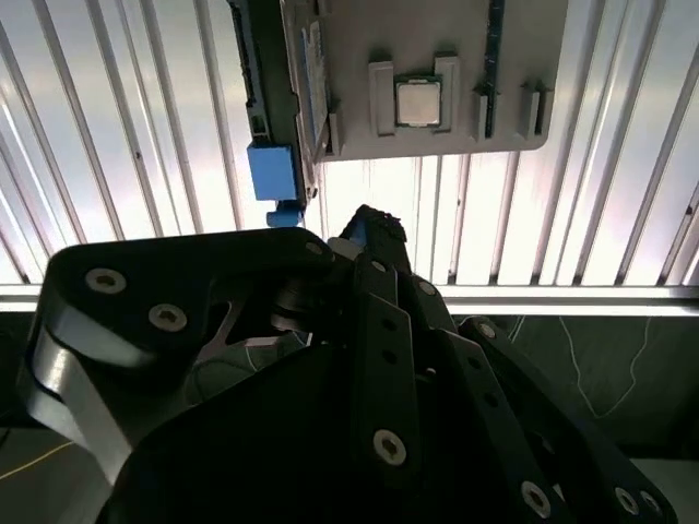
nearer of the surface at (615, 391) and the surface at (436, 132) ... The surface at (436, 132)
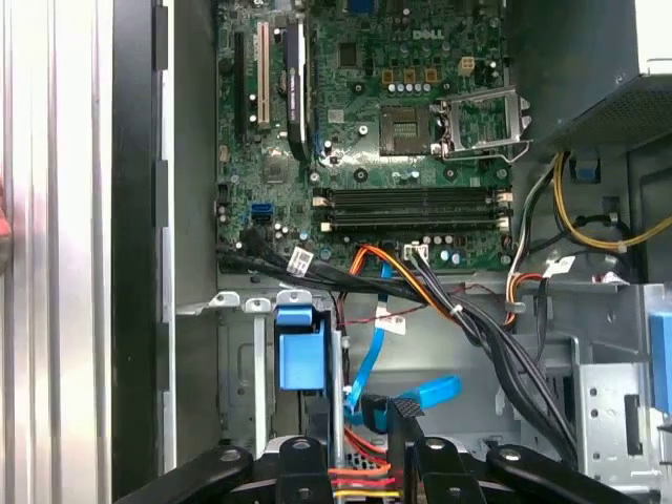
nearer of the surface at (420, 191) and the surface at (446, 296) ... The surface at (446, 296)
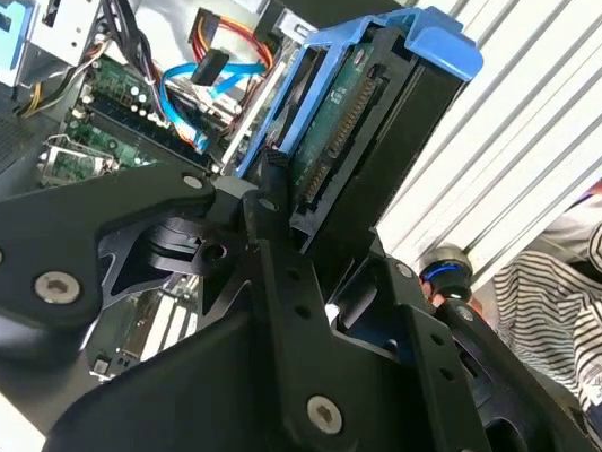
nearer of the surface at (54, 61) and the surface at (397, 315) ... The surface at (397, 315)
